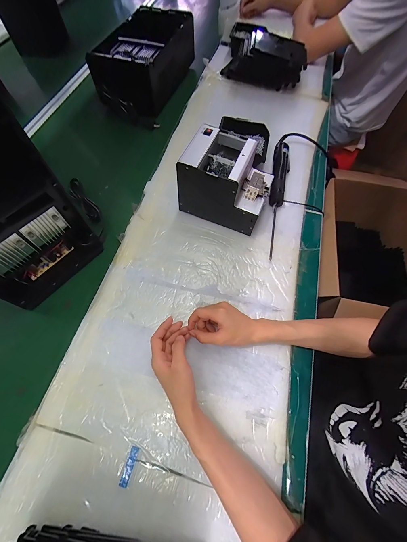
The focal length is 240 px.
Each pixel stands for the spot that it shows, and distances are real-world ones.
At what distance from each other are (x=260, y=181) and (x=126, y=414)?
493mm

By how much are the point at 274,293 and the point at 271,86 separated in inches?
29.67

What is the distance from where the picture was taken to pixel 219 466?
32.0cm

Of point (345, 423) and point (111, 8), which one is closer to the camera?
point (345, 423)

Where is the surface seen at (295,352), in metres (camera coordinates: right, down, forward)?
(0.171, 0.152, 0.440)

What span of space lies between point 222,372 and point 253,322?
0.346ft

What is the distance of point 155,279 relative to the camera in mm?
491

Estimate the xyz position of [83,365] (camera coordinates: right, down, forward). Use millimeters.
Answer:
(-208, 165, 411)

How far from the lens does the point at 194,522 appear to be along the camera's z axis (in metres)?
0.33

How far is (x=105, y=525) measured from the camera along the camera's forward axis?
1.061ft

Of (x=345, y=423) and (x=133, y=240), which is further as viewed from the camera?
(x=133, y=240)

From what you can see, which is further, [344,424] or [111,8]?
[111,8]

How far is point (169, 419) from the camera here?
383mm

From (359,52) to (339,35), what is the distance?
92 millimetres

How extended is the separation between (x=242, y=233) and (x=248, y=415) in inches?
14.16

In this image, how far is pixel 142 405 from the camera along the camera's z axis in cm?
39.2

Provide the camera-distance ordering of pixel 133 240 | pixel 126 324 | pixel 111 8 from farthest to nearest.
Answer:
pixel 111 8
pixel 133 240
pixel 126 324

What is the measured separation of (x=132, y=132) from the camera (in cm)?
80.7

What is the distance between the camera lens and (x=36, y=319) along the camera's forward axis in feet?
1.55

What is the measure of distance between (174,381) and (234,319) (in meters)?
0.14

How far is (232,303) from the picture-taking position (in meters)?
0.48

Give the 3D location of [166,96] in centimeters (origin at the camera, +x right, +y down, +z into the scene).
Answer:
(-11.7, -55.7, 75.7)

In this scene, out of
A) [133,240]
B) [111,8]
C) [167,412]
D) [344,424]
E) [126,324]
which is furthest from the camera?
[111,8]
